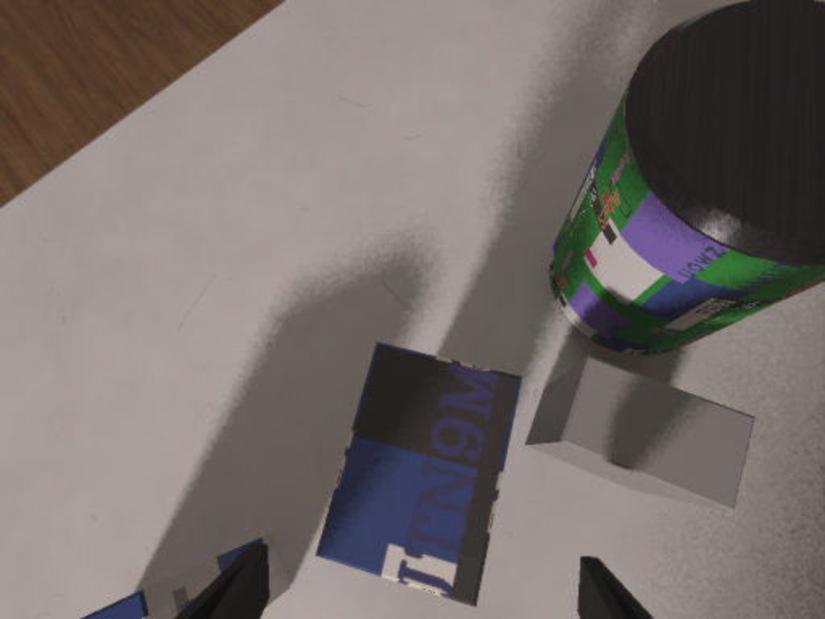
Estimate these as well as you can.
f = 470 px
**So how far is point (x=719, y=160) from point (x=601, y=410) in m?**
About 0.067 m

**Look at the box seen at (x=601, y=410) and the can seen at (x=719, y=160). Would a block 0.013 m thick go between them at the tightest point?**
Yes

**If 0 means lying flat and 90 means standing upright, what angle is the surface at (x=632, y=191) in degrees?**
About 90 degrees

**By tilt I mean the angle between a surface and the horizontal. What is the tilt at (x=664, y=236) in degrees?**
About 90 degrees

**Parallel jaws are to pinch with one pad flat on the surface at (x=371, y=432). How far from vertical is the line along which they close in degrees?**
About 0 degrees

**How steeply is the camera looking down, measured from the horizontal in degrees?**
About 73 degrees

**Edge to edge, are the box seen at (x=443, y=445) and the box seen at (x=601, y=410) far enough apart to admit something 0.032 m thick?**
No

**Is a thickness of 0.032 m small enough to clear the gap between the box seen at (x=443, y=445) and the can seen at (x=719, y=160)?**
Yes

